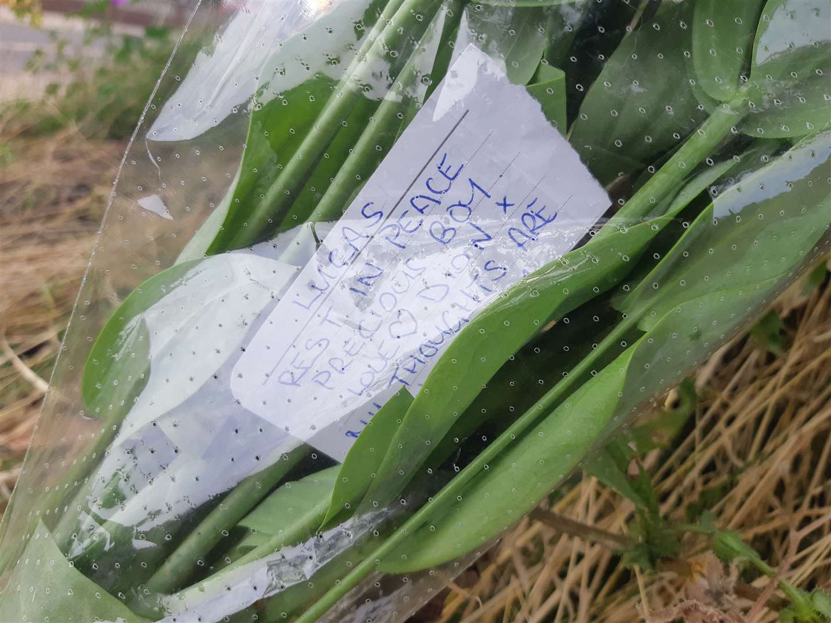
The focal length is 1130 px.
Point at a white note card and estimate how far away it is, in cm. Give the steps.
Pixel: (417, 255)
Endpoints: (274, 421), (543, 115)
Size in pixels = sqrt((543 - 274)^2 + (421 - 115)^2) = 407 px
Actual size: about 12.6 cm
Depth = focal length * actual size / size in pixels = 1130 * 12.6 / 407 = 35.0 cm
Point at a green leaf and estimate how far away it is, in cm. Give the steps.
Pixel: (577, 428)
Endpoints: (390, 571), (783, 279)
Size in pixels = sqrt((783 - 390)^2 + (571 - 279)^2) = 490 px
Actual size: about 15.1 cm
Depth = focal length * actual size / size in pixels = 1130 * 15.1 / 490 = 34.8 cm
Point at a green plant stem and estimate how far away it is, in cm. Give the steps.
Pixel: (220, 522)
Endpoints: (150, 589), (305, 446)
Size in pixels = sqrt((305 - 150)^2 + (589 - 446)^2) = 211 px
Actual size: about 6.9 cm
Depth = focal length * actual size / size in pixels = 1130 * 6.9 / 211 = 37.0 cm
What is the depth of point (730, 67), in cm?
34.0
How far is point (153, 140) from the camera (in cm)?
39.3
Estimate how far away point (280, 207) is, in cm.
37.3
